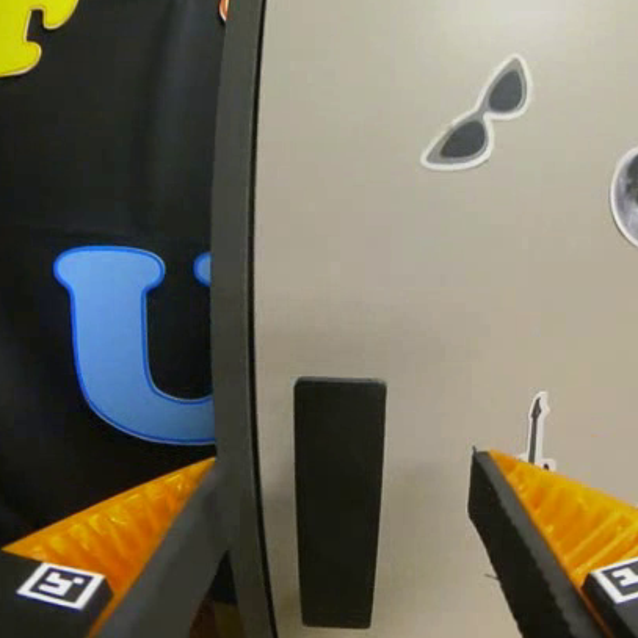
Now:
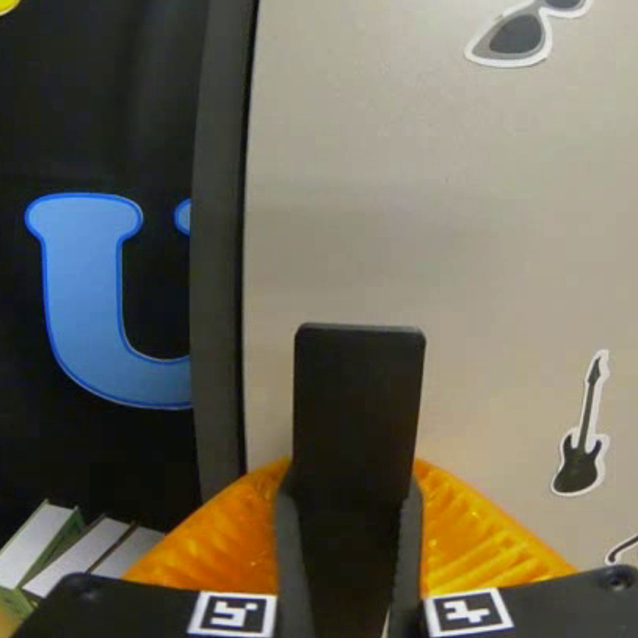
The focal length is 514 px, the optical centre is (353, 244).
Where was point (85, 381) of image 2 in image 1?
[114, 420]
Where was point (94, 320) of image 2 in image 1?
[122, 364]
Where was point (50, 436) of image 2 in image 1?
[80, 471]
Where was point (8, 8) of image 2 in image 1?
[28, 66]
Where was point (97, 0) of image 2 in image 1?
[113, 61]
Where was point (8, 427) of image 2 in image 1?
[39, 462]
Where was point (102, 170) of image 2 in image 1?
[125, 225]
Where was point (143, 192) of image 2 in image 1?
[164, 245]
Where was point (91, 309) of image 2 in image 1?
[119, 354]
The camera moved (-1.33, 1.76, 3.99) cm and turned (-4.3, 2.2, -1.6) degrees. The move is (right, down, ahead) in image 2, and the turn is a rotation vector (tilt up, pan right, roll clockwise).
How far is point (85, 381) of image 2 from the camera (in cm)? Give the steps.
Match in image 1: (114, 420)
Lens distortion: too large to triangulate
Estimated depth ≈ 55.9 cm
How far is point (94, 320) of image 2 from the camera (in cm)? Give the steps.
Match in image 1: (122, 364)
Lens distortion: too large to triangulate
Estimated depth ≈ 55.3 cm
